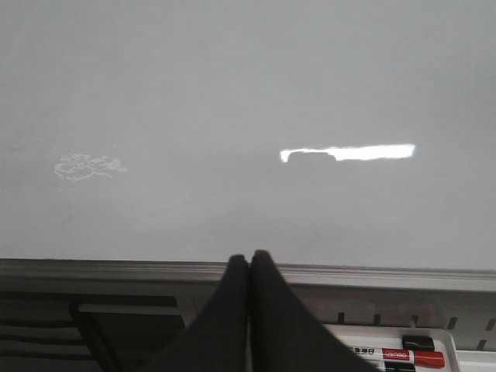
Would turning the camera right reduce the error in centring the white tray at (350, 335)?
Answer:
Yes.
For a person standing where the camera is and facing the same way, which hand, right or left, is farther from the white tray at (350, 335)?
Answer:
Left.
